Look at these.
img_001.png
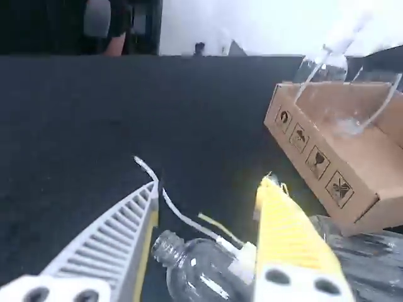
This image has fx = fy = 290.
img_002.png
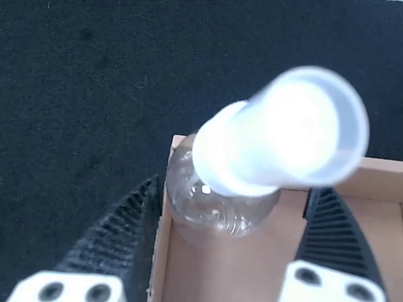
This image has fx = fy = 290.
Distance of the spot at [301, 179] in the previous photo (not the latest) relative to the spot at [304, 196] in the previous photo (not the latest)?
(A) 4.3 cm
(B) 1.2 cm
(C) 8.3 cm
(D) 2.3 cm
D
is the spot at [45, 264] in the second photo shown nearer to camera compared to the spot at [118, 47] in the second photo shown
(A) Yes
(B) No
A
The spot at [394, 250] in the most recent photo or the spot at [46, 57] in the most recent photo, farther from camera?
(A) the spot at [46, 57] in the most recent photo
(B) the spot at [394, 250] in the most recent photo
A
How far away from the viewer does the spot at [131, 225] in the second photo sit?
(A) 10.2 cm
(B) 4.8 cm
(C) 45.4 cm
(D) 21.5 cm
A
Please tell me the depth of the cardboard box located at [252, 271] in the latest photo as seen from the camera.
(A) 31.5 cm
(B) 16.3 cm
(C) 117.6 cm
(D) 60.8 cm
B
